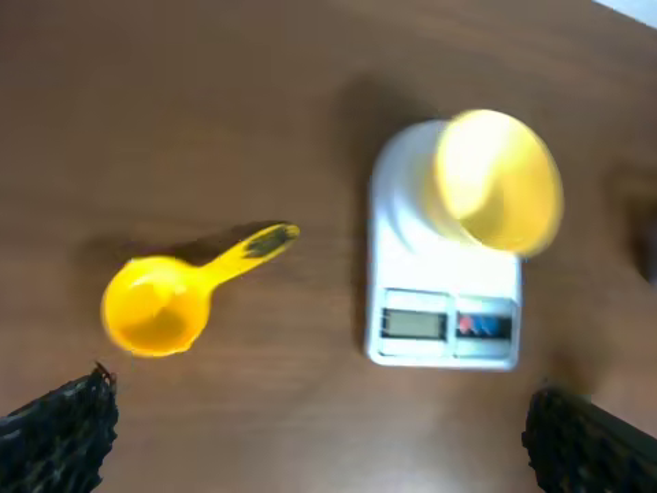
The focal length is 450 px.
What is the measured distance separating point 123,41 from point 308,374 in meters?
0.300

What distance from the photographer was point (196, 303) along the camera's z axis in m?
0.309

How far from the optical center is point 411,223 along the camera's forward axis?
37.2cm

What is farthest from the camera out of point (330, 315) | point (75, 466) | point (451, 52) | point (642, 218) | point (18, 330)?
point (642, 218)

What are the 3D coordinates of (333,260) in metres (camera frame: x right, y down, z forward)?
(0.004, 0.012, 0.378)

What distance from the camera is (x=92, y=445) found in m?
0.086

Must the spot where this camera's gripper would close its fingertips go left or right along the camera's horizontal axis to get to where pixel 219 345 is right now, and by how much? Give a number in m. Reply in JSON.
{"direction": "left", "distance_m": 0.080}

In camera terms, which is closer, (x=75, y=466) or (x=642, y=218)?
(x=75, y=466)

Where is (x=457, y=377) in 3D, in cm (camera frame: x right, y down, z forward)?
(11.7, 11.9, 40.2)

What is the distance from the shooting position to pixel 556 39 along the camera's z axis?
0.550m

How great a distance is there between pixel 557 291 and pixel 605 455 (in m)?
0.441

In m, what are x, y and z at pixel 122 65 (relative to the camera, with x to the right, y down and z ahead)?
(-0.160, -0.141, 0.343)

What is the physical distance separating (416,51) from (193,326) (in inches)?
13.86

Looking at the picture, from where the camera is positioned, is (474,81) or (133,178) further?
(474,81)

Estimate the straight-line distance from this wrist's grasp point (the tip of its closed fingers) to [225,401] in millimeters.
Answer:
254

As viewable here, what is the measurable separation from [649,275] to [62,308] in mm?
603

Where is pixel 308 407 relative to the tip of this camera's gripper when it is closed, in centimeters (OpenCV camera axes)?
(-1.5, 9.2, 25.2)

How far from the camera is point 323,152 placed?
395mm

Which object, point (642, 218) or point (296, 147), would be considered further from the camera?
point (642, 218)

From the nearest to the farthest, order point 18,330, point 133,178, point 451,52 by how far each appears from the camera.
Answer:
point 18,330, point 133,178, point 451,52

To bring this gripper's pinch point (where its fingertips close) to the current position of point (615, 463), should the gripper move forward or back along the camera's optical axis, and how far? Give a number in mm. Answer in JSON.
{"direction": "back", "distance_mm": 24}

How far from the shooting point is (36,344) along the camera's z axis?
288 millimetres

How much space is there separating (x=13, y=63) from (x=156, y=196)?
13.5 centimetres

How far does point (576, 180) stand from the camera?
514mm

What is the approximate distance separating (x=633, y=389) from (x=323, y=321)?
37.2 centimetres

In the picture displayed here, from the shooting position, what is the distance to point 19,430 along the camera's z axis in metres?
0.068

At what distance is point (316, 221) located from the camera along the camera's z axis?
380 millimetres
